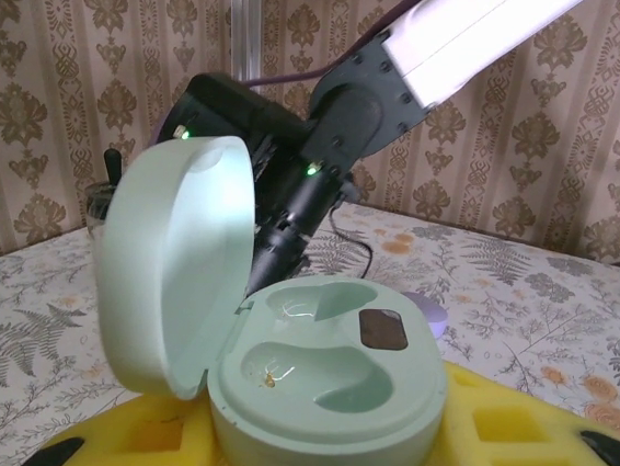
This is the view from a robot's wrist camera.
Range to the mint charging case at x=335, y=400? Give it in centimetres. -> approximately 6.9 centimetres
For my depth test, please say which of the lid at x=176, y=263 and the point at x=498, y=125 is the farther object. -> the point at x=498, y=125
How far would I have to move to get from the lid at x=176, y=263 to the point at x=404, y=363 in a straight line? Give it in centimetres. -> approximately 4.1 centimetres
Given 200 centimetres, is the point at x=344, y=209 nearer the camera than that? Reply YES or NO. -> YES
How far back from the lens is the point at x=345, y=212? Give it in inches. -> approximately 28.9 inches
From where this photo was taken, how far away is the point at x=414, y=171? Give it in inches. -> approximately 30.0 inches
